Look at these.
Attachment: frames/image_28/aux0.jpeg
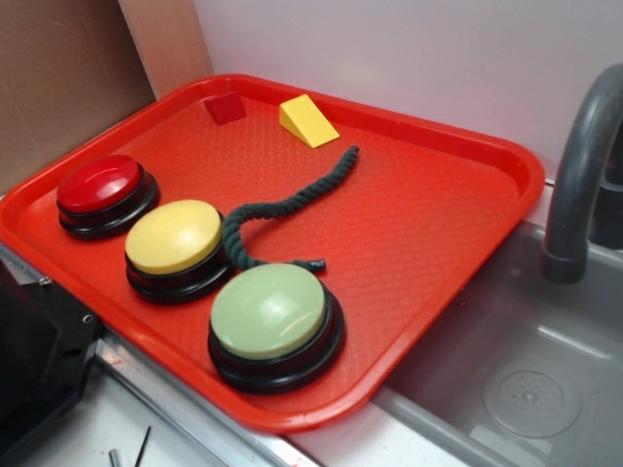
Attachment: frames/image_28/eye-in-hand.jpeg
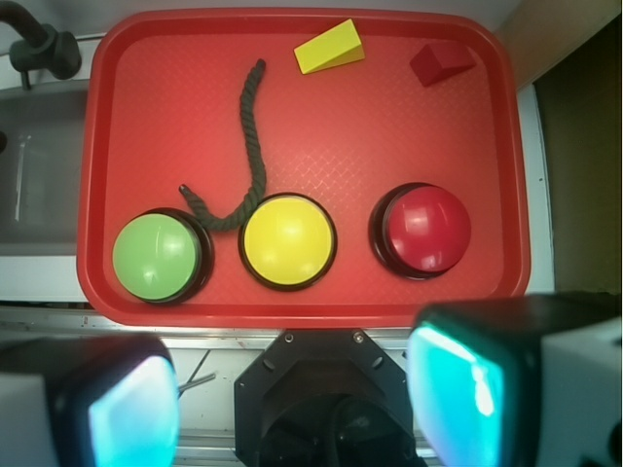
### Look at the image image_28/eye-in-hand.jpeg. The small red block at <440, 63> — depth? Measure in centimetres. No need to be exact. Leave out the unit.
28

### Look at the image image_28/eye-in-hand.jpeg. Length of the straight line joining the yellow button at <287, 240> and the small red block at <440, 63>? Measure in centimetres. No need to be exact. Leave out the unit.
22

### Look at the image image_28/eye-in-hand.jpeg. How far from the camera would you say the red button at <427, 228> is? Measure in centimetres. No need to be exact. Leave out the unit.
25

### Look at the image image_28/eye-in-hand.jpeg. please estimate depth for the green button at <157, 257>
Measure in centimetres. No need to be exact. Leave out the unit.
24

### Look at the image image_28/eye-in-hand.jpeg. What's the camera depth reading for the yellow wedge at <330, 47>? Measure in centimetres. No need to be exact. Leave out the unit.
29

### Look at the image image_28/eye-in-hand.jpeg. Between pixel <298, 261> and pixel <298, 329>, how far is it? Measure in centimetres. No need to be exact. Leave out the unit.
6

